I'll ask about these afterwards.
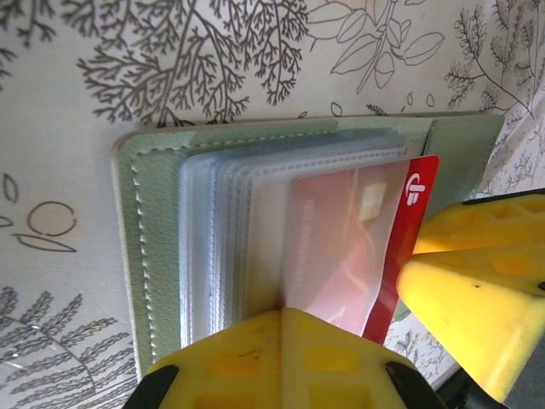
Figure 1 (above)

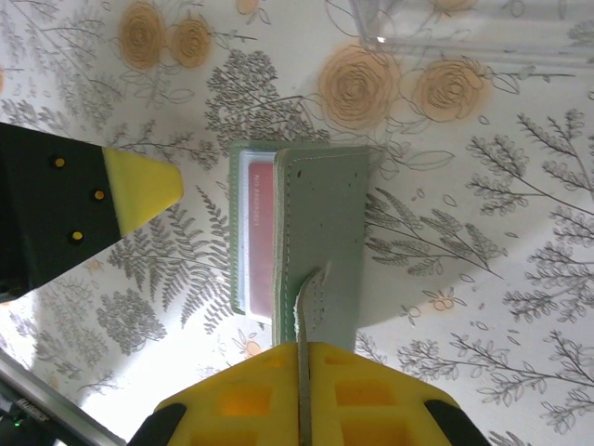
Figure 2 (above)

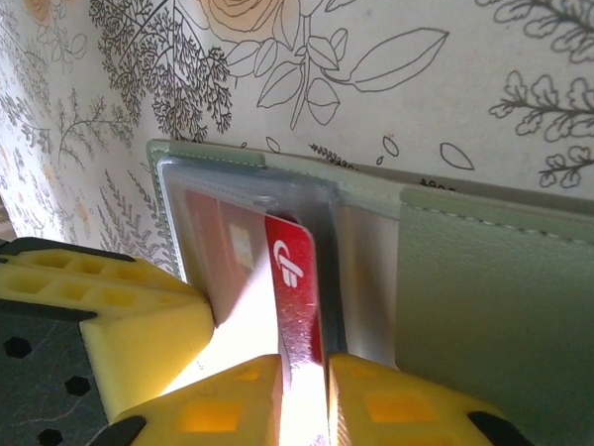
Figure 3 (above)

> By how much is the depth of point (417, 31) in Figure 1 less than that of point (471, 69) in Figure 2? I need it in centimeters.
5.4 cm
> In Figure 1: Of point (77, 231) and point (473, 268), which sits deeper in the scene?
point (473, 268)
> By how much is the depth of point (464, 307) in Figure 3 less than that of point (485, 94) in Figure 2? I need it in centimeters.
8.4 cm
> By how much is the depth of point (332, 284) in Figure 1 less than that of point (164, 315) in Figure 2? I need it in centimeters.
15.8 cm
